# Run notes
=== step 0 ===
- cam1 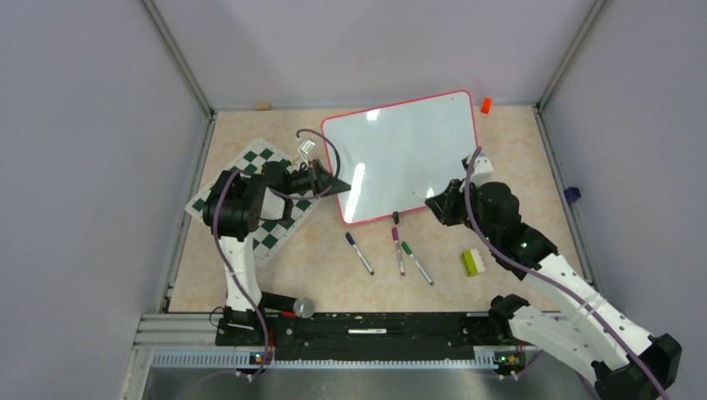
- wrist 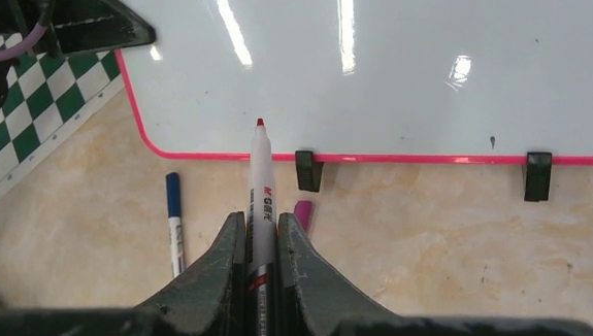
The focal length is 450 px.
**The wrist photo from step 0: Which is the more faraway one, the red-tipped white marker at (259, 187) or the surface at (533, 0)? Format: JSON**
{"value": "surface at (533, 0)"}

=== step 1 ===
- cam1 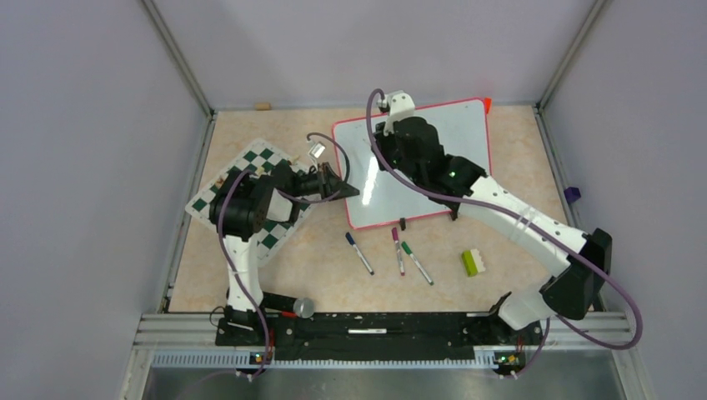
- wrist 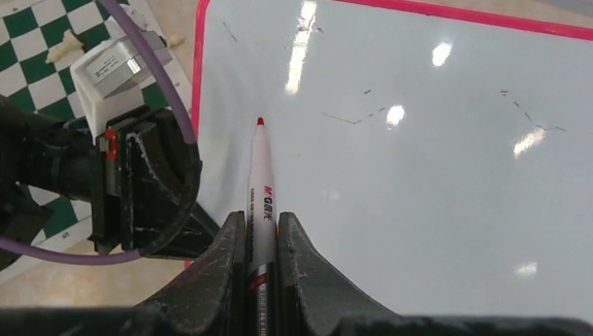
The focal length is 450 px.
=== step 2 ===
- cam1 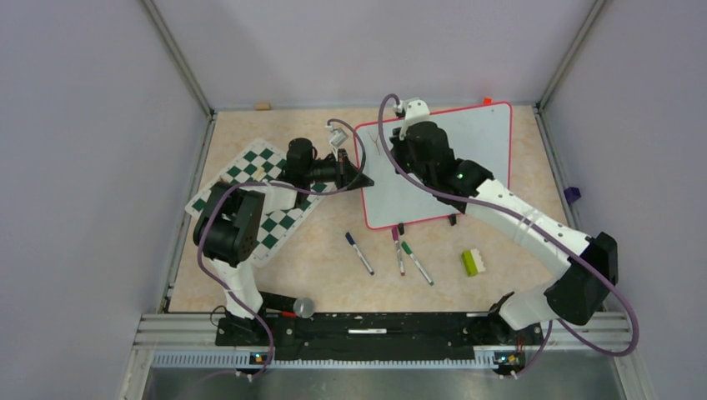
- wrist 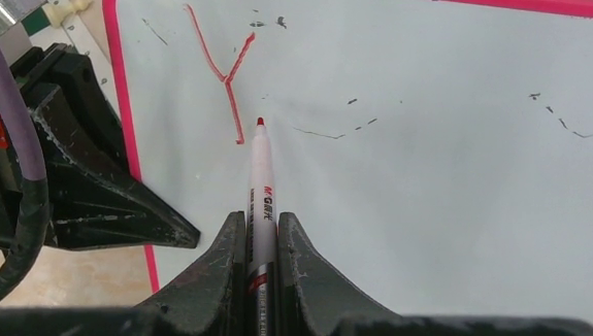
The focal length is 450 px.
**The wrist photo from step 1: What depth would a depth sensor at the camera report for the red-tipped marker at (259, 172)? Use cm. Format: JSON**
{"value_cm": 15.2}

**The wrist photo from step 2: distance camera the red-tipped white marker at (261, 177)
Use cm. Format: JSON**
{"value_cm": 15.0}

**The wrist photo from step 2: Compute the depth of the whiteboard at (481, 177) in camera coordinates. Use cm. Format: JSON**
{"value_cm": 21.5}

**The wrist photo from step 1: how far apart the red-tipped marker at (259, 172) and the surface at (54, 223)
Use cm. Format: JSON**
{"value_cm": 38.6}

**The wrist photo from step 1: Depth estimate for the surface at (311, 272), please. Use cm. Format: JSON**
{"value_cm": 9.0}

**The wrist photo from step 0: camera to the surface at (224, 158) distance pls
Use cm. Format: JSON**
{"value_cm": 35.8}

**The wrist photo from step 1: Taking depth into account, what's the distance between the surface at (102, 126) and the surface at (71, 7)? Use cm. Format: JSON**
{"value_cm": 34.3}

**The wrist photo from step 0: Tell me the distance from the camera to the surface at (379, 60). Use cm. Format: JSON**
{"value_cm": 27.8}

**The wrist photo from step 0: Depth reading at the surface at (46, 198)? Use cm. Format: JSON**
{"value_cm": 46.9}

